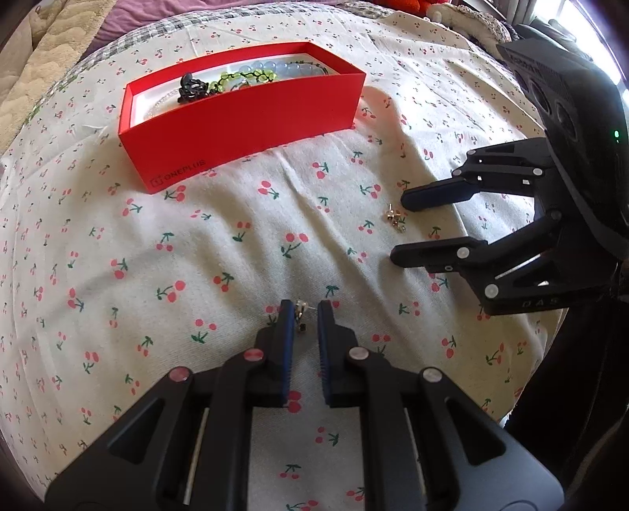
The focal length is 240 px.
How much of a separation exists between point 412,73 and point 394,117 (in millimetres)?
202

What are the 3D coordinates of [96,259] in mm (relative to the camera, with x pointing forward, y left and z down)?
(114, 135, 8)

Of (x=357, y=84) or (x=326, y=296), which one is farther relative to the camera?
(x=357, y=84)

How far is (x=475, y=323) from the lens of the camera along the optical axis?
120 mm

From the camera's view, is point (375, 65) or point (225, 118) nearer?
point (225, 118)

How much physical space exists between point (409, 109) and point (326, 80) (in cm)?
11.4

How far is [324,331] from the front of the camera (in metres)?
0.093

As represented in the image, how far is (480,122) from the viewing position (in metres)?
0.235

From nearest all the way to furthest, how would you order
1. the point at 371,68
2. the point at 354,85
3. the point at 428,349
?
the point at 428,349, the point at 354,85, the point at 371,68

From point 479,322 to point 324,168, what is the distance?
0.497 feet

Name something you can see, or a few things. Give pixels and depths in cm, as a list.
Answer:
- small earring [300, 308]: 12.3 cm
- red box [251, 129]: 14.8 cm

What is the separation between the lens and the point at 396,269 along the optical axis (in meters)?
0.139

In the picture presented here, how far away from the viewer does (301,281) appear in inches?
5.17

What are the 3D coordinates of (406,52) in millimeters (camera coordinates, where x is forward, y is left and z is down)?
(303, -186, -355)

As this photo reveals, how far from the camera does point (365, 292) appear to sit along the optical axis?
13.0 centimetres

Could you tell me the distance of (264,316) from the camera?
12.2 centimetres

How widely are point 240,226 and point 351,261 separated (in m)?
0.069

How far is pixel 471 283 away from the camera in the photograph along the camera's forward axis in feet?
0.315
